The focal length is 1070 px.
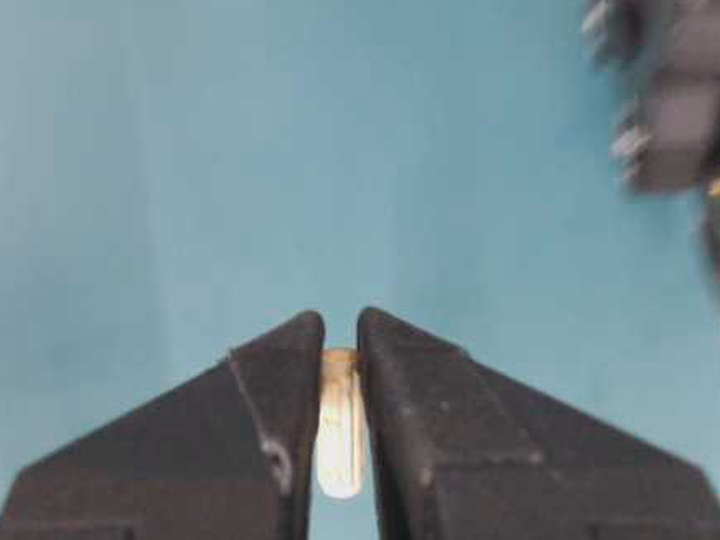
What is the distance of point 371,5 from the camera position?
267 mm

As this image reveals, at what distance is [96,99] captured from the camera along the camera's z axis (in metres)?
0.267

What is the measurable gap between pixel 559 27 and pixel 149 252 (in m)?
0.117

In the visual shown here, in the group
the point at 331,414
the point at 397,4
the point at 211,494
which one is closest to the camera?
the point at 211,494

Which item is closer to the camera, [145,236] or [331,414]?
[331,414]

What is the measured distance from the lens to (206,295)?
0.274m

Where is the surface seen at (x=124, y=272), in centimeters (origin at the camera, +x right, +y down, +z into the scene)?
(-6.0, 0.1, 27.2)

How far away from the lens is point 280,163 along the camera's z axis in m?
0.271

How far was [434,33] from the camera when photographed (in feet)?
0.879

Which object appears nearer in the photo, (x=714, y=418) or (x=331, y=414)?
(x=331, y=414)

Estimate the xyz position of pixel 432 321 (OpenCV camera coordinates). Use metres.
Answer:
(0.019, 0.013, 0.277)

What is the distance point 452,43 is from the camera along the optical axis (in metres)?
0.268

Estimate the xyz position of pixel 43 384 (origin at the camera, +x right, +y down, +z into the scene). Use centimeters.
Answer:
(-8.2, 3.0, 27.5)

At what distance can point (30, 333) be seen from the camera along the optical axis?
0.897ft

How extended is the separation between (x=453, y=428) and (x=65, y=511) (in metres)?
0.038

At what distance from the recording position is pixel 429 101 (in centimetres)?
27.0

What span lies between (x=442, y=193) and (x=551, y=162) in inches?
1.12

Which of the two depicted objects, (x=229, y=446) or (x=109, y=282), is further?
(x=109, y=282)

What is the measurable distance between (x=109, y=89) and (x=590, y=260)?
129 millimetres

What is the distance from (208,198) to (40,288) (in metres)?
0.049

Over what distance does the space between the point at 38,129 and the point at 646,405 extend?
171mm

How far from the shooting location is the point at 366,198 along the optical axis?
27.3 cm

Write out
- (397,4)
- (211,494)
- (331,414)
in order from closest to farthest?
1. (211,494)
2. (331,414)
3. (397,4)
